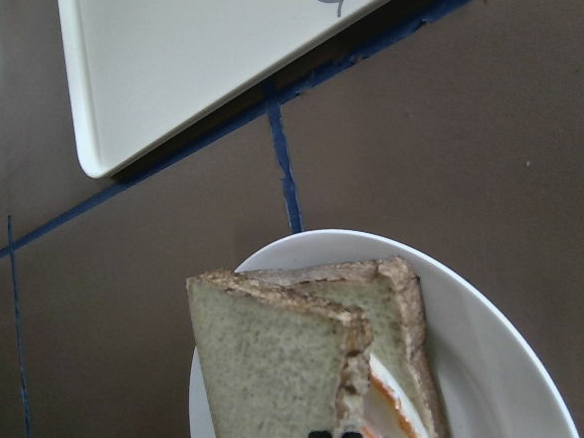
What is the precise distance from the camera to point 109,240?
15.47 inches

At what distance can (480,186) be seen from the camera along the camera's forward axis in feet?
0.663

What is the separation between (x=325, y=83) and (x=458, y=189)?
0.095 metres

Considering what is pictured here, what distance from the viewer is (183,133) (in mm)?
331

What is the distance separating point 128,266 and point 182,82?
152 millimetres

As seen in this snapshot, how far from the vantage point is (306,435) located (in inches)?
6.21

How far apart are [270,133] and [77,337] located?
28.2 centimetres

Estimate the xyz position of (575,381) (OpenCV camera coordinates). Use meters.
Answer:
(0.110, 0.063, 0.179)

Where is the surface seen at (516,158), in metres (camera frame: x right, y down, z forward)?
(0.094, -0.025, 0.193)

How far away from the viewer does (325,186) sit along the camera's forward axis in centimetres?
25.4

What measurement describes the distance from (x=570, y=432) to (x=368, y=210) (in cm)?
12.4

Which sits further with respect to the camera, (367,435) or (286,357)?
(367,435)

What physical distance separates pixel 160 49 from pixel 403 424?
301 millimetres

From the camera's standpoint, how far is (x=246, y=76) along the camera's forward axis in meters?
0.272

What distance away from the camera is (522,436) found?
0.559 ft

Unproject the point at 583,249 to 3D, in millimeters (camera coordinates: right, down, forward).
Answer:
(112, 12, 178)

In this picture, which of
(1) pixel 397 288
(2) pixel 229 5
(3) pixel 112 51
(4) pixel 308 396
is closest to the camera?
(4) pixel 308 396

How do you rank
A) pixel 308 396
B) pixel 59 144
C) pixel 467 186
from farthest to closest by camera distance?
pixel 59 144, pixel 467 186, pixel 308 396

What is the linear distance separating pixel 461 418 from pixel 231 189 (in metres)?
0.183

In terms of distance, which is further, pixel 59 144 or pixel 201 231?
pixel 59 144

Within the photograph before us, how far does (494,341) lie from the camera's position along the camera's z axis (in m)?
0.172

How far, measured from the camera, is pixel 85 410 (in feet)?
1.359

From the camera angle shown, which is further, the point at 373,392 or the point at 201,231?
the point at 201,231
